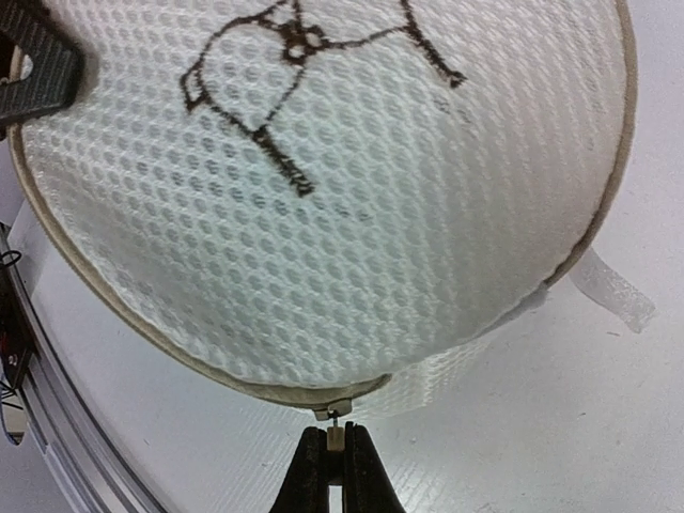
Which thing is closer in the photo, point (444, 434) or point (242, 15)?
point (242, 15)

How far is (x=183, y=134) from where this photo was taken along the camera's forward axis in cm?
7.4

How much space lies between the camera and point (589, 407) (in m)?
0.14

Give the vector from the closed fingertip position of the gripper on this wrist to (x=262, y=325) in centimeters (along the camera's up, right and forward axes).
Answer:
(3.5, -1.8, -0.7)

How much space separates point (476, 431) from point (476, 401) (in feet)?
0.05

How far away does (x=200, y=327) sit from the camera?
0.09 m

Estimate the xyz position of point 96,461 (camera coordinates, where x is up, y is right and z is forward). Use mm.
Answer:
(-168, -197, 227)

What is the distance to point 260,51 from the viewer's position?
2.70 inches

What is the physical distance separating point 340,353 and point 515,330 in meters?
0.13

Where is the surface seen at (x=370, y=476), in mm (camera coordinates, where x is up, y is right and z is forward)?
(-46, 7, 67)

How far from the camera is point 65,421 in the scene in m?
0.25

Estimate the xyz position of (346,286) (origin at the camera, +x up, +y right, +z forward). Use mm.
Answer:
(-7, 3, 84)

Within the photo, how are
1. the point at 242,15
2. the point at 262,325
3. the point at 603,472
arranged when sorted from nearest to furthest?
the point at 242,15, the point at 262,325, the point at 603,472

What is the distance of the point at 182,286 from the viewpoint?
85 mm

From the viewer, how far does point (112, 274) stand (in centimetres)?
8.1

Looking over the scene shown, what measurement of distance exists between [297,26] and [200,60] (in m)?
0.02

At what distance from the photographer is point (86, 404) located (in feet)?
0.85

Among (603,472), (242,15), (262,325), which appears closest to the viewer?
(242,15)

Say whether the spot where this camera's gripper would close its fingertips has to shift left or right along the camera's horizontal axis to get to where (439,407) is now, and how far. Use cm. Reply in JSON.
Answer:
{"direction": "right", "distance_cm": 5.3}

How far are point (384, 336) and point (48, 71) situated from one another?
10.6 cm

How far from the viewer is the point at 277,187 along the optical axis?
7.8 cm

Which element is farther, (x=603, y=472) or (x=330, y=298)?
(x=603, y=472)

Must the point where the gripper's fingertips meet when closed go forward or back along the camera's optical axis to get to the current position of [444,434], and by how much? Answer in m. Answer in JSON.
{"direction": "forward", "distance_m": 0.073}

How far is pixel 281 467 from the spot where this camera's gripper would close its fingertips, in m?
0.12

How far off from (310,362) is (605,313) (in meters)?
0.16

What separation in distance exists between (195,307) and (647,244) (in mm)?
220
